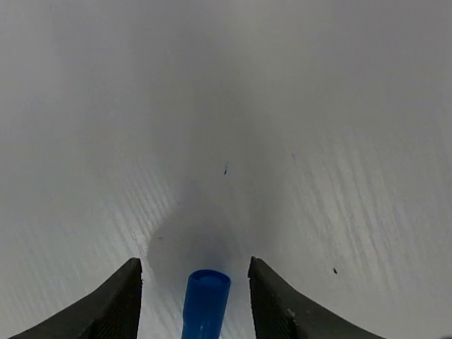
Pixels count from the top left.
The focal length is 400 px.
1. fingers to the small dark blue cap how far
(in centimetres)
1.1 cm
